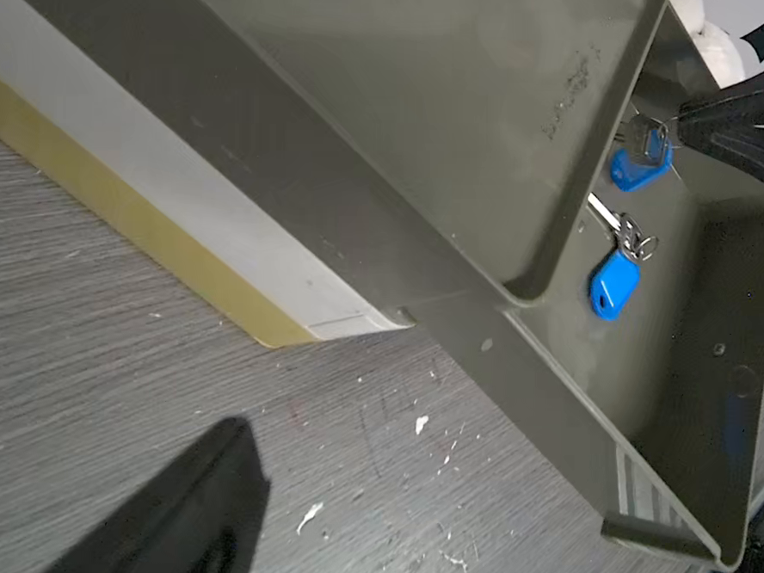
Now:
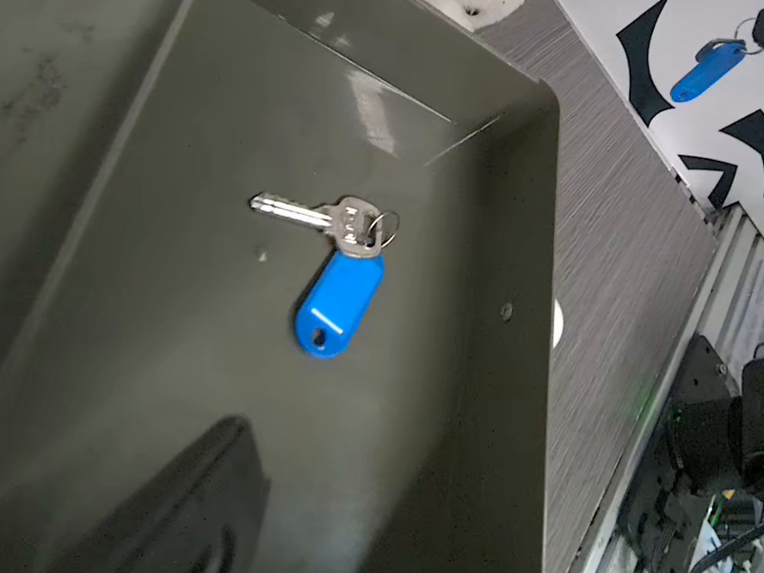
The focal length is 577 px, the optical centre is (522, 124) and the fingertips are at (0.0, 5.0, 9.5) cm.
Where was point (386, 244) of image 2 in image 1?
[644, 259]
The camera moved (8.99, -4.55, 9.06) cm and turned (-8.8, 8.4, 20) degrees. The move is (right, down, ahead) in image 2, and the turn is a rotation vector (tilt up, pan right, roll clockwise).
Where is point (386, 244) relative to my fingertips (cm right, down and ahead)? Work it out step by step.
In image 1: (644, 259)
Lens distortion: small
Corrected for the turn = (644, 259) rotated by (8.8, -8.4, -20) degrees = (580, 134)
Disparity in x = 580 - 386 = 194 px
Pixels from centre = 580 - 522 = 58 px
Depth = (focal length · move right - pixels from centre · move ahead) / disparity = (577 · 8.99 - 58 · 9.06) / 194 = (5187.23 - 525.48) / 194 = 4661.75 / 194 = 24.0 cm
Right of the camera ≈ -5.7 cm
Down from the camera ≈ 4.7 cm
Offset = (right, down, depth) - fingertips = (-5.7, 4.7, 24.0) - (0.0, 5.0, 9.5) = (-5.7, -0.3, 14.5) cm
Would closing now pinch that exact spot? no
